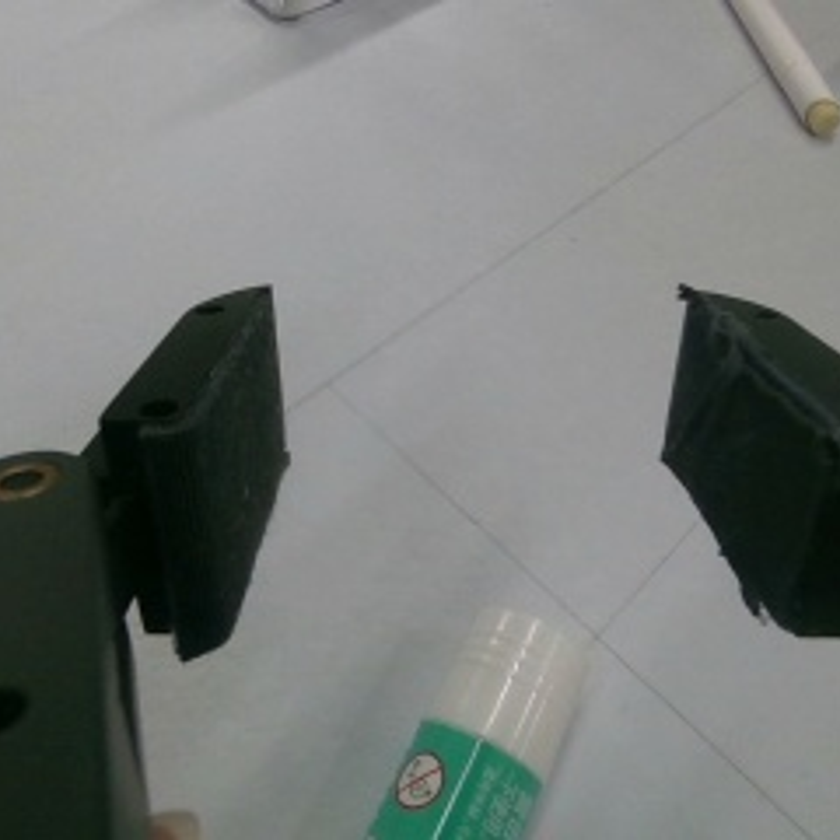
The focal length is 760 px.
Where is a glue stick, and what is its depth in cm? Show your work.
Location: (481, 757)
Endpoints: (428, 717), (546, 771)
Size in pixels = sqrt((546 - 428)^2 + (771 - 717)^2) = 130 px
Actual size ≈ 2.3 cm
Depth = focal length * actual size / size in pixels = 760 * 2.3 / 130 = 13.4 cm
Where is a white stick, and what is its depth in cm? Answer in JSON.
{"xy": [778, 47], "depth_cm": 29.4}
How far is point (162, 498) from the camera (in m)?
0.079
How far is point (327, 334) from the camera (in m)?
0.211
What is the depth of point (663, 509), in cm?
19.0
